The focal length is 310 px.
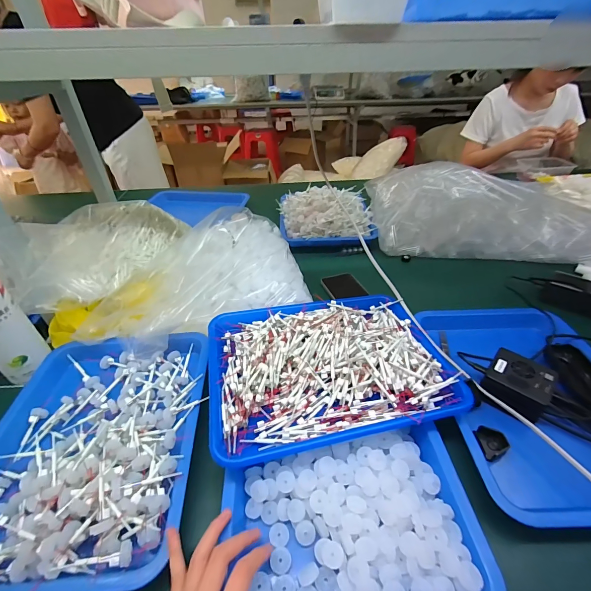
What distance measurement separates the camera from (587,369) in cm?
48.0

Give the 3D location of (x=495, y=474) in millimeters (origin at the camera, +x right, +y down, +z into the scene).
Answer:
(264, 236, 410)

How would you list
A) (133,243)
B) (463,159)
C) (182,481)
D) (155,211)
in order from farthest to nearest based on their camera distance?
(463,159), (155,211), (133,243), (182,481)

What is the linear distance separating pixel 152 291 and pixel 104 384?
0.164 meters

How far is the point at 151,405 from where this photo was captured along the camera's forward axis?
0.449m

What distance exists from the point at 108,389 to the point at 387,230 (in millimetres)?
653

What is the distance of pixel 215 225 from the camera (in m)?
0.633

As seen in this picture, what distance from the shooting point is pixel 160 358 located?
20.42 inches

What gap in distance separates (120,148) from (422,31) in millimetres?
1474

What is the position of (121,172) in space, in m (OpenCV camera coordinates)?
(-0.833, -0.588, 1.482)

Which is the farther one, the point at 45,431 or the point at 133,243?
the point at 133,243

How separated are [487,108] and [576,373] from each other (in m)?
1.189

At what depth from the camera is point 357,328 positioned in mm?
502

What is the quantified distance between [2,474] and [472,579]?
0.530 m

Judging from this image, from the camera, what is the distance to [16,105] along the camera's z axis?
1642 millimetres

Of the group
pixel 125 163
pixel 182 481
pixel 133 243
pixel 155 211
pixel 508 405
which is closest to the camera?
pixel 182 481

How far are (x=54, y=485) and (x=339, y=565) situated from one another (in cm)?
31.6

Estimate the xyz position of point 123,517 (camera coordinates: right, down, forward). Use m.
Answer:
(-0.177, 0.228, 0.320)

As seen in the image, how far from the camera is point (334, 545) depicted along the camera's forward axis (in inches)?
12.18

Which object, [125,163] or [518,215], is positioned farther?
[125,163]

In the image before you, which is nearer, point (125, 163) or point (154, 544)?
point (154, 544)

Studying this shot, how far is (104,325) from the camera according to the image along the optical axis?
0.542 m

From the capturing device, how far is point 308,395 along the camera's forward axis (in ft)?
1.355
